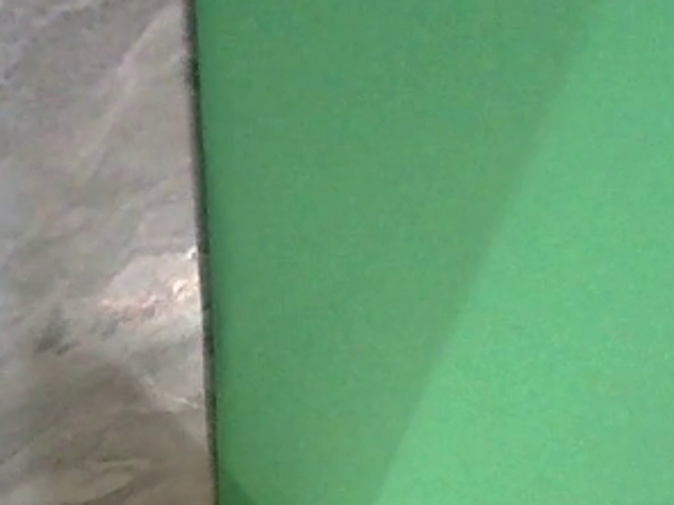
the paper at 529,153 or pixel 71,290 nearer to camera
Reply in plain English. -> Going with pixel 71,290.
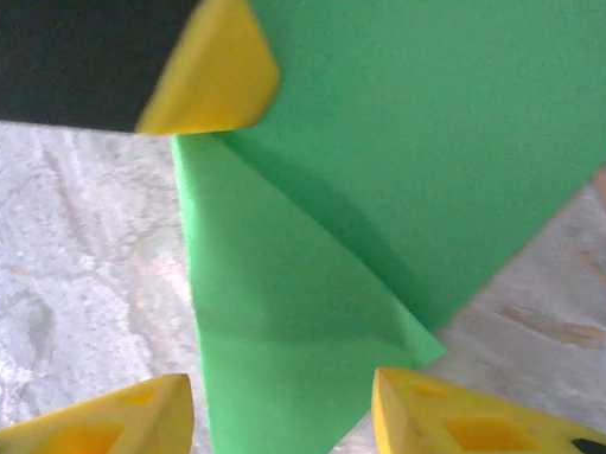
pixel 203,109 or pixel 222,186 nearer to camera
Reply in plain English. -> Going with pixel 203,109.
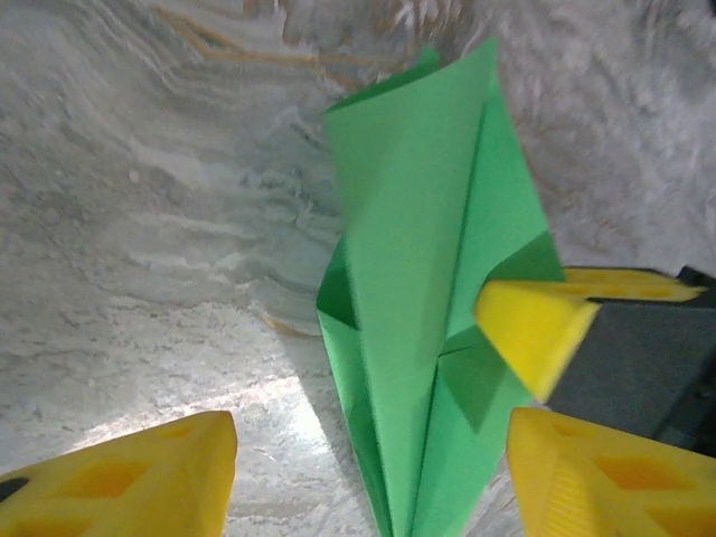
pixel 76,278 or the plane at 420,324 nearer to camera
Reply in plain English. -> Going with pixel 76,278.
